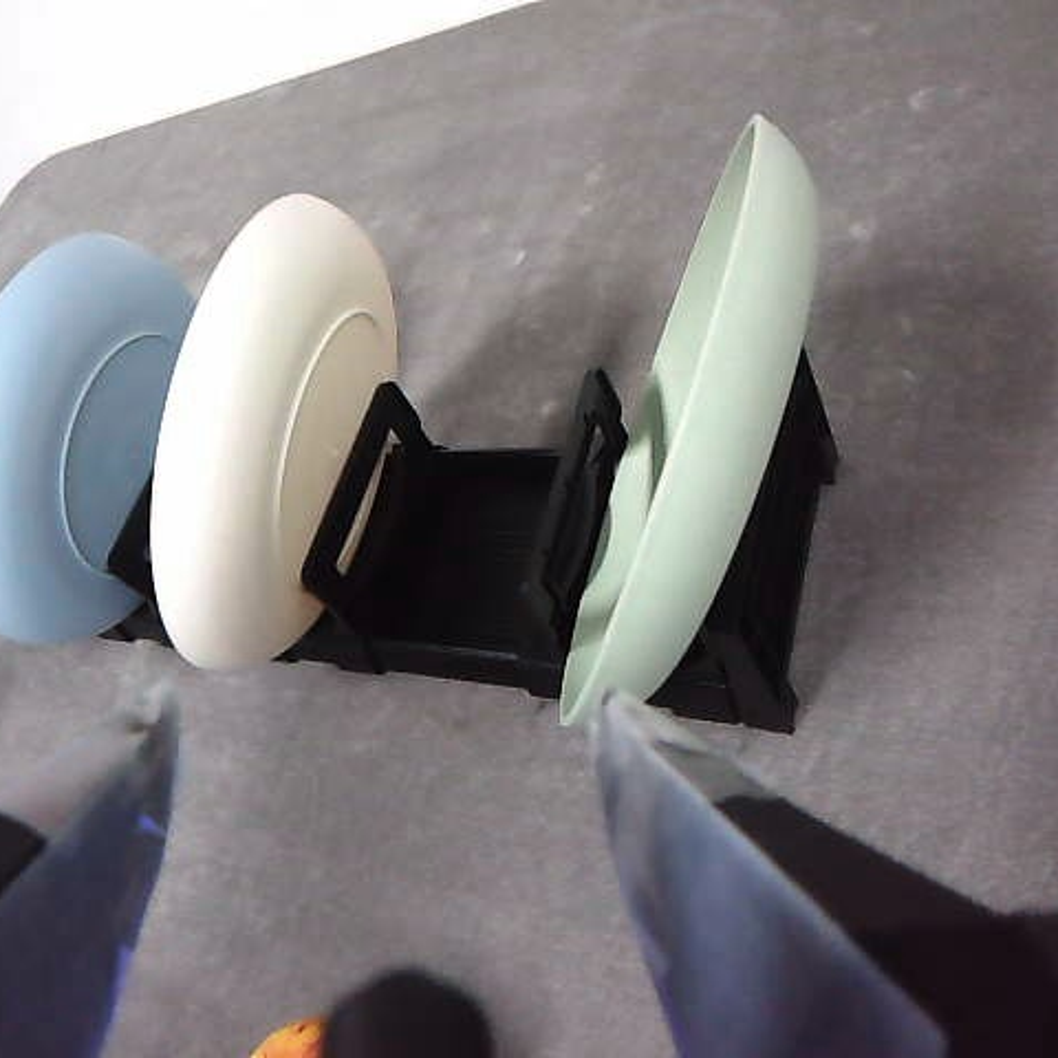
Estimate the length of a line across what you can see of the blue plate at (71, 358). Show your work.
Real size ≈ 18.8 cm
Edges: (21, 640), (92, 234)
Size in pixels = √((92 - 21)² + (640 - 234)²) = 412 px
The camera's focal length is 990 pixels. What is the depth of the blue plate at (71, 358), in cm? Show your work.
Distance from the camera = focal length · real size / size in pixels = 990 · 18.8 / 412 = 45.2 cm
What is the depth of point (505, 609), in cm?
43.4
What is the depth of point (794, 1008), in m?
0.09
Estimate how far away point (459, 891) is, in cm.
38.0
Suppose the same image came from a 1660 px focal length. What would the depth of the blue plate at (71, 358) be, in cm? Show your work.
Distance from the camera = focal length · real size / size in pixels = 1660 · 18.8 / 412 = 75.7 cm
